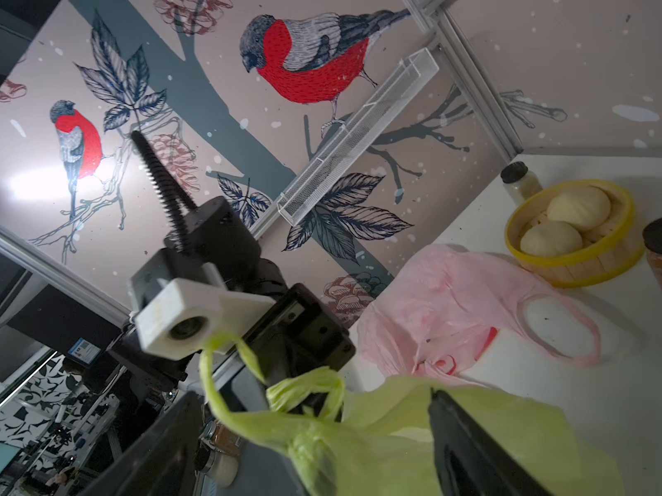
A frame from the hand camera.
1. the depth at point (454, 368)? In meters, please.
0.495 m.
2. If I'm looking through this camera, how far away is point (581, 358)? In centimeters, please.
39.0 cm.
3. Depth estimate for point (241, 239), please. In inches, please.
9.5 in.
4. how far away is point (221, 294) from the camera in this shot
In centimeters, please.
15.6 cm.
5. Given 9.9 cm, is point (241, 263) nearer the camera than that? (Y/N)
N.
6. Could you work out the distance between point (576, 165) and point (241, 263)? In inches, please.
27.5 in.
